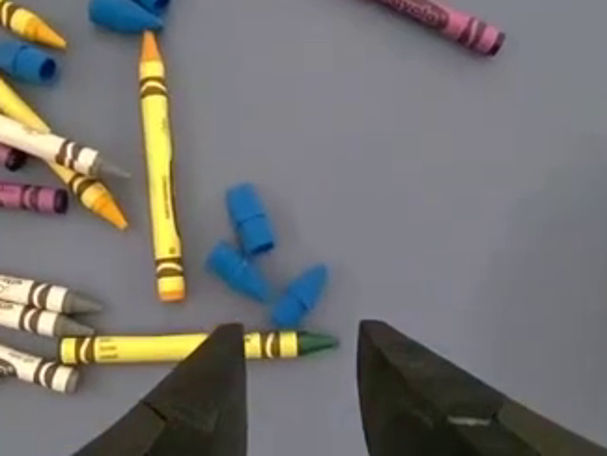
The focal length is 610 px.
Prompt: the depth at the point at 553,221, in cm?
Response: 21.4 cm.

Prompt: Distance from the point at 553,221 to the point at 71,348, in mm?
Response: 166 mm.

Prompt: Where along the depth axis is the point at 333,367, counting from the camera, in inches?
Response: 8.0 in.

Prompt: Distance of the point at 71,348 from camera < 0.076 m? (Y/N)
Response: N.

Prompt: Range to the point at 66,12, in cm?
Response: 20.5 cm.

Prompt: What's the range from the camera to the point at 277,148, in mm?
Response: 208 mm.

